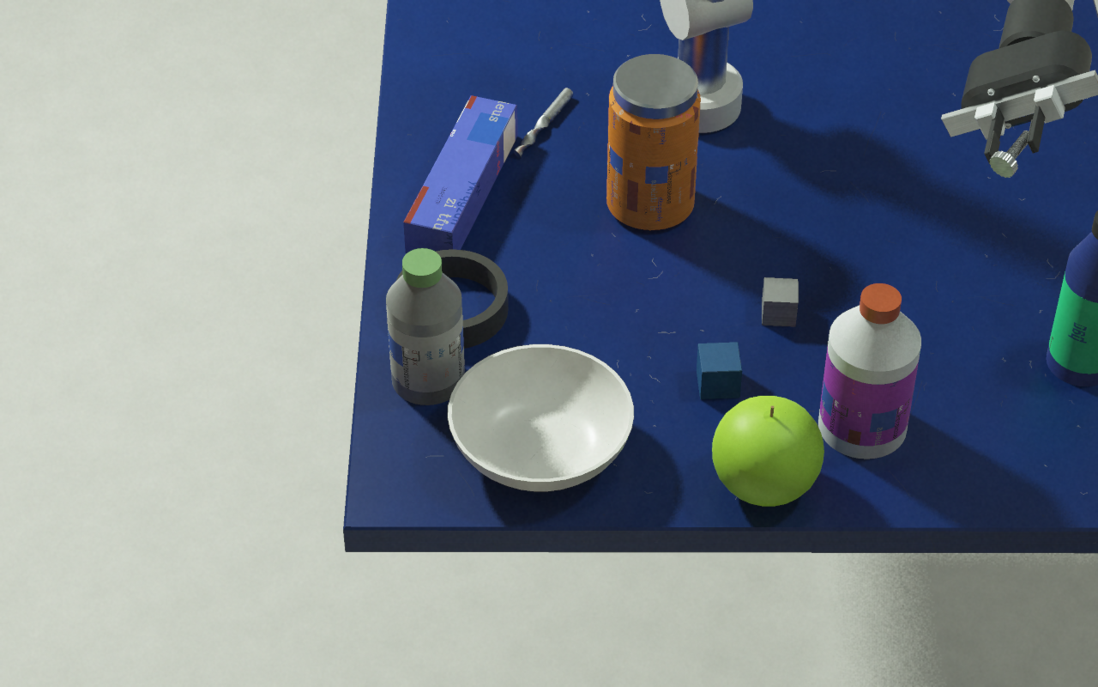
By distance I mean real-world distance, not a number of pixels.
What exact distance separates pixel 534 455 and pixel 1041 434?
0.398 meters

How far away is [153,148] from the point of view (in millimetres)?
3408

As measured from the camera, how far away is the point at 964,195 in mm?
1986

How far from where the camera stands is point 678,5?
195.8 centimetres

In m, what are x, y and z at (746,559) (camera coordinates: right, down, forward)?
(0.248, 0.270, 2.865)

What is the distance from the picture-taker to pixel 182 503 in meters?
2.929

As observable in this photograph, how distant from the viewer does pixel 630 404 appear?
1757 millimetres

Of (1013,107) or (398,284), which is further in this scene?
(398,284)

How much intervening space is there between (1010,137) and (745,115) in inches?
9.34

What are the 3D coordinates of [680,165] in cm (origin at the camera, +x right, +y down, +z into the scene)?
(11.0, -14.8, 190.4)

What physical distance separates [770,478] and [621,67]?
39.6cm

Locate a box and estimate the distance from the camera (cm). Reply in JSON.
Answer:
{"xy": [461, 176], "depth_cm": 194.8}

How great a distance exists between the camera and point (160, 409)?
3043mm

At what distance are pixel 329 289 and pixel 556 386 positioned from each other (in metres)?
1.431

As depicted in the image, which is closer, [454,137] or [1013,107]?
[1013,107]

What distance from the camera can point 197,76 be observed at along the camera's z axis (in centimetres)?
352.6

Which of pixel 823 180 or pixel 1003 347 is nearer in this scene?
pixel 1003 347

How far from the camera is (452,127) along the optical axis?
2.049 meters
